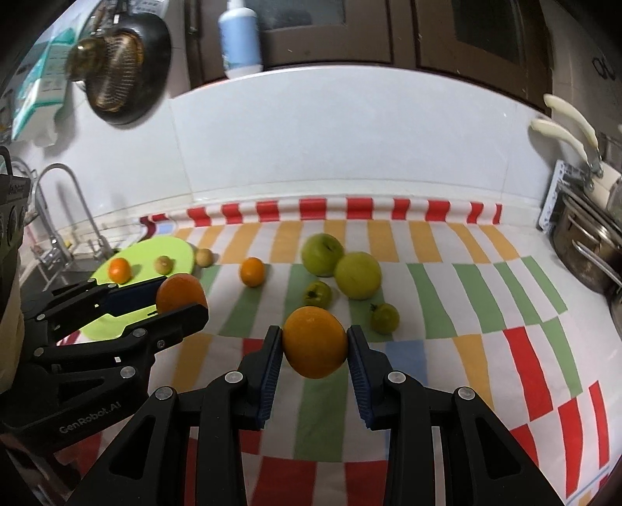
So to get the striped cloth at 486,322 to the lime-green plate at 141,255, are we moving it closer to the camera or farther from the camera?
farther

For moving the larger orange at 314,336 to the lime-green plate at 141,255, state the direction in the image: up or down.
up

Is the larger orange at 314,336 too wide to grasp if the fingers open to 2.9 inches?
No

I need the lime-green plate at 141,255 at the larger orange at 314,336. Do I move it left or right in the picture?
right

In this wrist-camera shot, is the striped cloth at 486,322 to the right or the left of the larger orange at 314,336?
right

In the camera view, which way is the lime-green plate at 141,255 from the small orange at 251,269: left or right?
left

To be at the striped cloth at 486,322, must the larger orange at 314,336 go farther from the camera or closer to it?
farther

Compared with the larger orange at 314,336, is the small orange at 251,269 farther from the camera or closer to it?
farther

